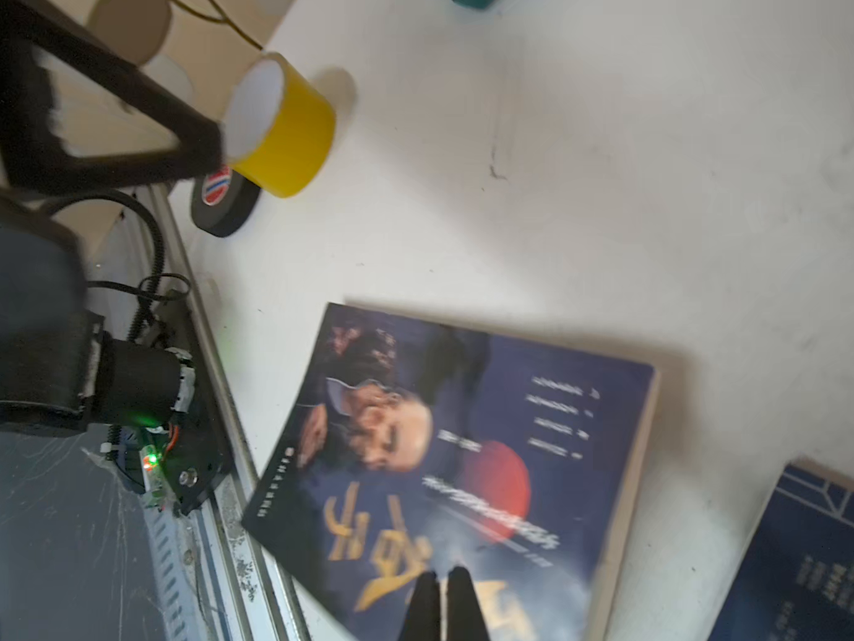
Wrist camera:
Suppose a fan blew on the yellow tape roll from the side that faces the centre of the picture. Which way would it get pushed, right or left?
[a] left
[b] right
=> [a]
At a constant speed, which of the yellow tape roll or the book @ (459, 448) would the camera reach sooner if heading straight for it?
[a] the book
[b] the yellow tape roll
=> [a]
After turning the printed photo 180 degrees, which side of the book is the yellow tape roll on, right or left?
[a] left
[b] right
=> [b]
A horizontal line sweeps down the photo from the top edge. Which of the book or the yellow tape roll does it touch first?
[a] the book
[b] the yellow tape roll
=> [b]
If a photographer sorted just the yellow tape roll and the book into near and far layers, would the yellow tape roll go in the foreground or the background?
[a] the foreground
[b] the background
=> [b]
